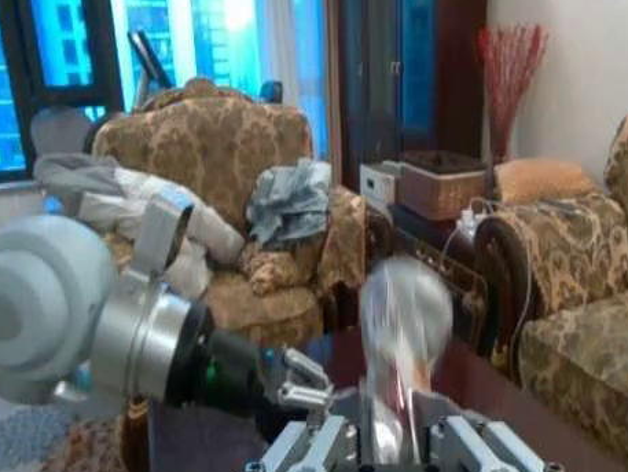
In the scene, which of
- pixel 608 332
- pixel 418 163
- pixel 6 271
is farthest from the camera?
pixel 418 163

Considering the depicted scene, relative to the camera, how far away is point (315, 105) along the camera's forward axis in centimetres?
437.0

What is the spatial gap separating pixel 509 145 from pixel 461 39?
1.976ft

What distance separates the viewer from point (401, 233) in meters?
2.356

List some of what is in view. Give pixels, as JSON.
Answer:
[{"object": "blurred silvery can", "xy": [403, 328]}]

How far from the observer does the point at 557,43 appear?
7.713ft

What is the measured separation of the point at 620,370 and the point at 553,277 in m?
0.399

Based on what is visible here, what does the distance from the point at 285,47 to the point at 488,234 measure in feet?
9.730

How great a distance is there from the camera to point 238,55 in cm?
411.7

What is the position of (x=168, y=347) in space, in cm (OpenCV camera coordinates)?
(-11.5, 6.7, 36.9)

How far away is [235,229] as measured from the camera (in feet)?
7.115

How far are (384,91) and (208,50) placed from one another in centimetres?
160.1

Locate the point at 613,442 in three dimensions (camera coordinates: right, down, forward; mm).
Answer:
(873, 450, 1187)

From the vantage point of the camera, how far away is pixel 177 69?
389.8 centimetres

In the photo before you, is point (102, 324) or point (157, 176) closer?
point (102, 324)

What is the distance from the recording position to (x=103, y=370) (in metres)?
0.364

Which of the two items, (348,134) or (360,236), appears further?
(348,134)

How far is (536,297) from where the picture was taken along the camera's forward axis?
1527 mm
